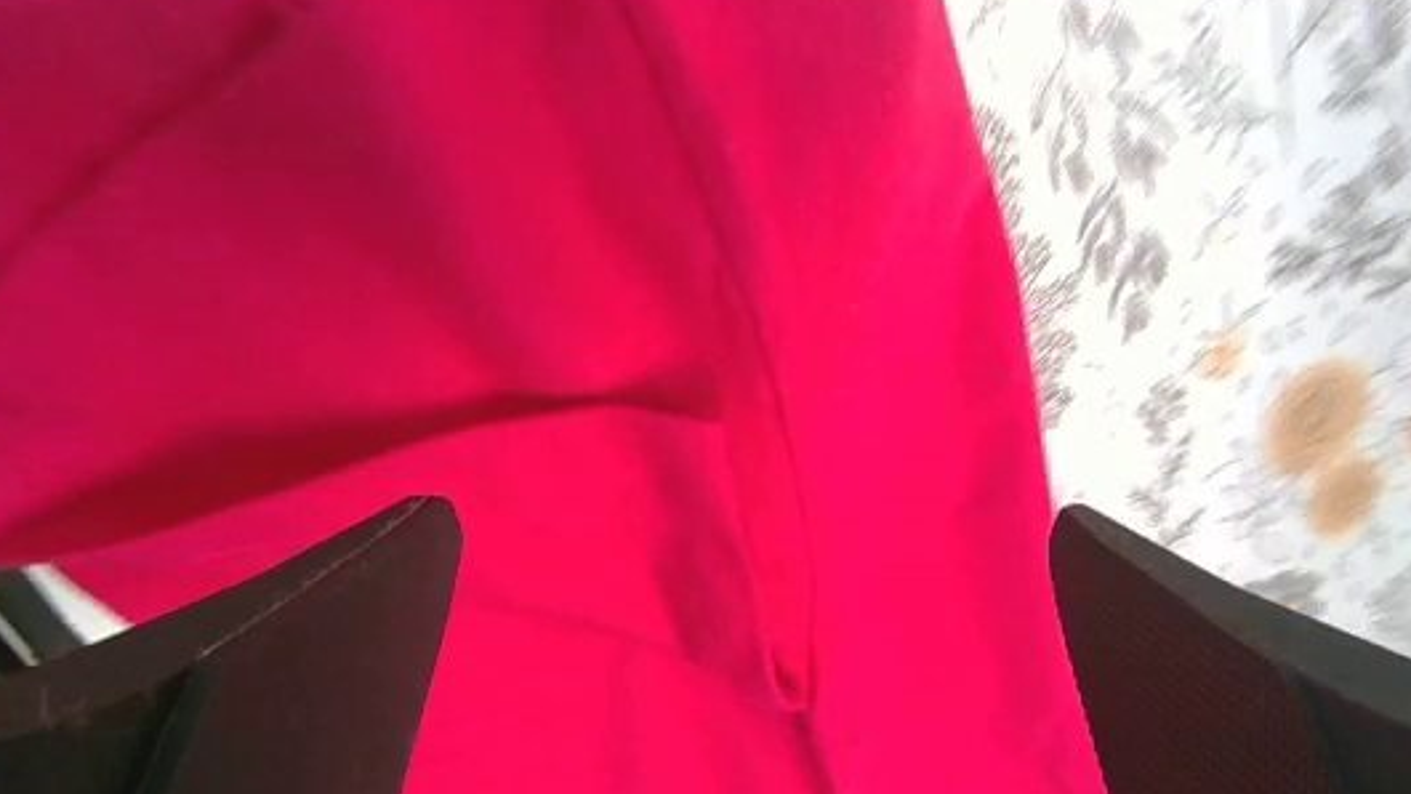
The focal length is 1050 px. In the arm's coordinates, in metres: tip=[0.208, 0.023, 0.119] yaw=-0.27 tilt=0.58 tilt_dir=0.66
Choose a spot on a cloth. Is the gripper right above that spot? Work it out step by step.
Cloth: pixel (504, 155)
Spot straight below the gripper: (589, 311)
Offset right in the picture ≈ -0.015 m
Offset up in the picture ≈ 0.035 m
Picture right, in the arm's axes = (cos(yaw), sin(yaw)) = (cos(-0.27), sin(-0.27)) = (0.964, -0.267)
Picture up, in the arm's axes = (-sin(yaw), cos(yaw)) = (0.267, 0.964)
Move = offset right * picture right + offset up * picture up = -0.015 * (0.964, -0.267) + 0.035 * (0.267, 0.964) = (-0.005, 0.038) m
Target = tip + move = (0.208, 0.023) + (-0.005, 0.038) = (0.203, 0.061) m
Length of the move = sqrt((-0.005)^2 + 0.038^2) = 0.038 m
Lined up (within 0.02 m)? 0.038 >= 0.02, so no
